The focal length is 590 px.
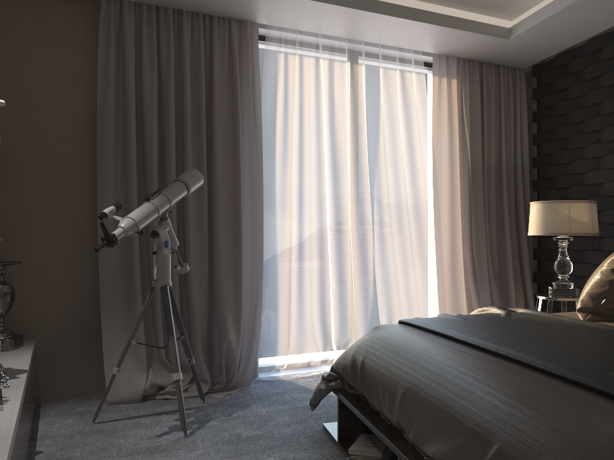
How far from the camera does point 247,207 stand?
13.5 ft

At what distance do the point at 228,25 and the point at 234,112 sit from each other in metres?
0.61

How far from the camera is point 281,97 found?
14.2 ft

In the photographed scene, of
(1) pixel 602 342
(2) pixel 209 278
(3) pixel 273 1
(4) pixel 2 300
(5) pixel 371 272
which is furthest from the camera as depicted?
(5) pixel 371 272

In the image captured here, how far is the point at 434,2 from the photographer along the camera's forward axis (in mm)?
4167

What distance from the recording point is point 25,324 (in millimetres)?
3772

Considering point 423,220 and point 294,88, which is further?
point 423,220

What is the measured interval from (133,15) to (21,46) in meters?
0.67

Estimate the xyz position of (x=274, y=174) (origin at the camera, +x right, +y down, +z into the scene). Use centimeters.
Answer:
(-23, -40, 430)

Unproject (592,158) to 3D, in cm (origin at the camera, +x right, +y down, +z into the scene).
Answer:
(215, -54, 427)

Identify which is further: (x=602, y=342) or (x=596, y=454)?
(x=602, y=342)

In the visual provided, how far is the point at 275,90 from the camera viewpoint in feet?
14.1

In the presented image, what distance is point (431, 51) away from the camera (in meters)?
4.71

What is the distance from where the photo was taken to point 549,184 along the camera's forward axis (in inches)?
189

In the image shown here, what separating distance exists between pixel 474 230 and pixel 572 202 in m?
1.27

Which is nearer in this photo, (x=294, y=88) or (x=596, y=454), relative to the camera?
(x=596, y=454)

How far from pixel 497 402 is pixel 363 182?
3.00 meters

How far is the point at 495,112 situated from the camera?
4.97m

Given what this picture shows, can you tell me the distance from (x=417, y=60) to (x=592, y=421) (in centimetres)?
386

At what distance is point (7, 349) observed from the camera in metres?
3.41

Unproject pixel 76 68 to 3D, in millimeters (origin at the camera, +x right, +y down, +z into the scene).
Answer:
(-1422, -1007, 3885)

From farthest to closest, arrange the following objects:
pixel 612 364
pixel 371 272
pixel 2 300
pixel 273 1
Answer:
pixel 371 272 → pixel 273 1 → pixel 2 300 → pixel 612 364

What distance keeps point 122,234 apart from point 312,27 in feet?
6.95
